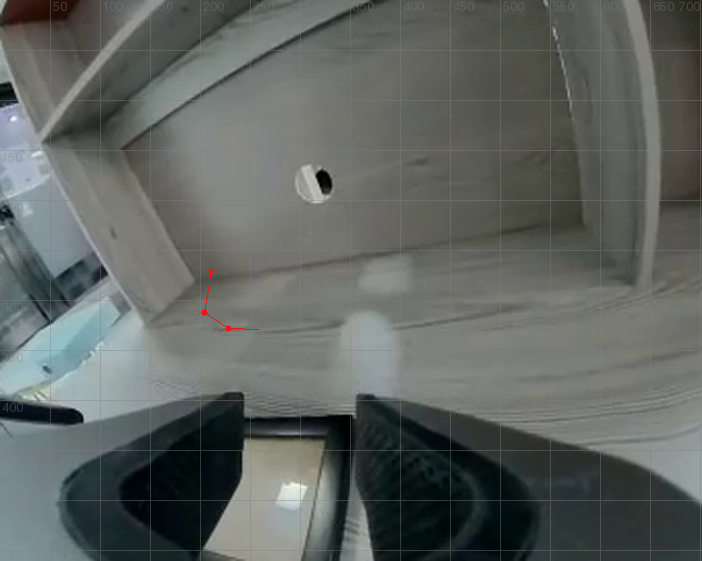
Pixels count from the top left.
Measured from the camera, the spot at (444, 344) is 24 cm away.
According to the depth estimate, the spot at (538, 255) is 29 cm from the camera.
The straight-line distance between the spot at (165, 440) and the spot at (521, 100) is 37 cm.
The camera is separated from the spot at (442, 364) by 23 cm.
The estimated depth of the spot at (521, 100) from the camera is 26 cm.
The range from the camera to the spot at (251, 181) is 39 cm.
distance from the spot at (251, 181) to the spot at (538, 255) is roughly 36 cm
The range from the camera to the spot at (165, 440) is 7 cm.
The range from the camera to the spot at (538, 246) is 30 cm.
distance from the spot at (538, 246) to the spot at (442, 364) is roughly 18 cm
